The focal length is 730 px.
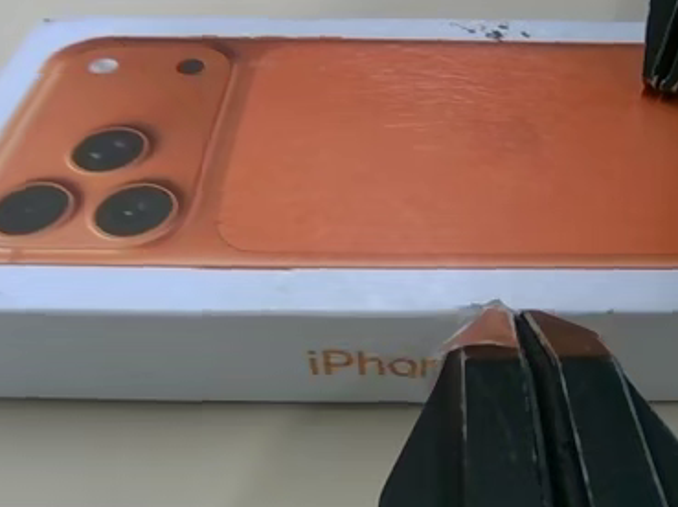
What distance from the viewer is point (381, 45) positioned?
0.532ft

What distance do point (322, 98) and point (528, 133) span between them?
0.138 feet

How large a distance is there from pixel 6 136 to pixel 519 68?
4.10 inches

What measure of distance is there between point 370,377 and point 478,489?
0.208ft

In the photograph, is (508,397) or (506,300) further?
(506,300)

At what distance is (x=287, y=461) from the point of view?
12.4 cm

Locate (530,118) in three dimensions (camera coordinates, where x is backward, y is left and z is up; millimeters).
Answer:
(-143, -38, 27)

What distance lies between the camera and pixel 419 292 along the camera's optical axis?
0.370 feet

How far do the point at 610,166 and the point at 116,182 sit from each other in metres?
0.091

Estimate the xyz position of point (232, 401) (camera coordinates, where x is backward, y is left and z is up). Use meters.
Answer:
(-0.132, 0.019, -0.027)

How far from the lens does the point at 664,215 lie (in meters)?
0.122

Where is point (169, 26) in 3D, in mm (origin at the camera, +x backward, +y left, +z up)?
(-174, 38, 52)

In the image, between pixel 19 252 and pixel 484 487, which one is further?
pixel 19 252

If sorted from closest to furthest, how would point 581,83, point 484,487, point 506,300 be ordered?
point 484,487 → point 506,300 → point 581,83

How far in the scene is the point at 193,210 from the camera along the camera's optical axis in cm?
13.0

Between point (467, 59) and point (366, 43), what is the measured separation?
0.023 metres

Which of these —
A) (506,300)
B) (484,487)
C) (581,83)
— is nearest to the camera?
(484,487)

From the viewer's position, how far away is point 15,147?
0.146 m

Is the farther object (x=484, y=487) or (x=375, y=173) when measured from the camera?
(x=375, y=173)

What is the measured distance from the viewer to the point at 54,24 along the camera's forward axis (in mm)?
178

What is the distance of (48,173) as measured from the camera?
14.1cm

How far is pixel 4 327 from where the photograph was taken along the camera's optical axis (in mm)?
122
